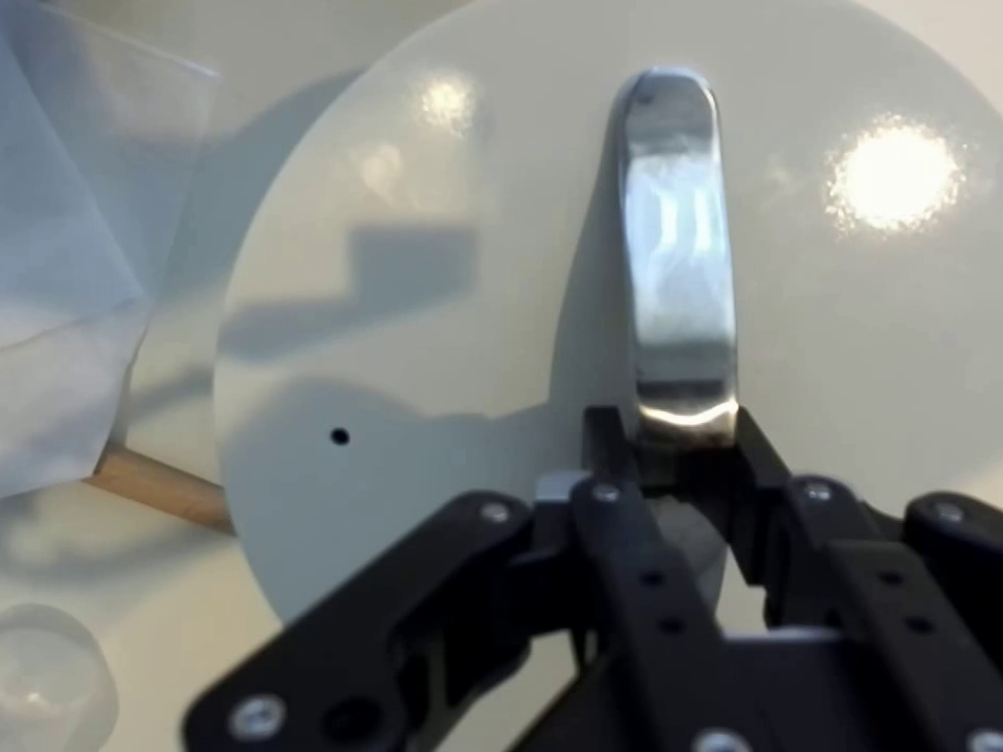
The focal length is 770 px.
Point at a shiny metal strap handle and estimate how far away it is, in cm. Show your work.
Pixel: (674, 217)
Edges: (666, 69), (689, 447)
Size in pixels = sqrt((689 - 666)^2 + (447 - 69)^2) = 379 px
True size: about 8.0 cm
Distance from the camera = focal length * true size / size in pixels = 770 * 8.0 / 379 = 16.3 cm
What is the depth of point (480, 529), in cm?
11.5
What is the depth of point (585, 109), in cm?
17.1
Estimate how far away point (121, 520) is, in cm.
31.3
